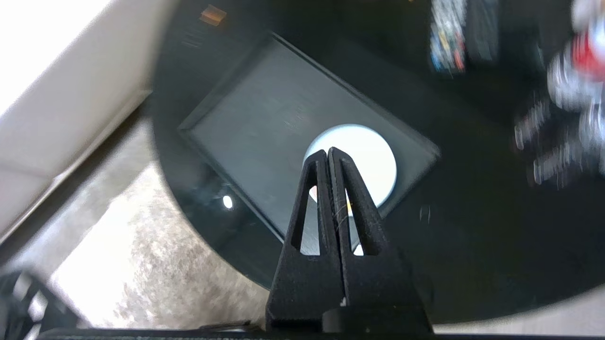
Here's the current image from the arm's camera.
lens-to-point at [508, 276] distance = 36.9 centimetres
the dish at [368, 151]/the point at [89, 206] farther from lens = the point at [89, 206]
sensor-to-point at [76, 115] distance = 93.5 centimetres
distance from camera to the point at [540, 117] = 41.8 centimetres
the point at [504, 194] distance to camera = 40.0 centimetres
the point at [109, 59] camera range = 90.4 centimetres
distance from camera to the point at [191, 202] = 51.4 centimetres
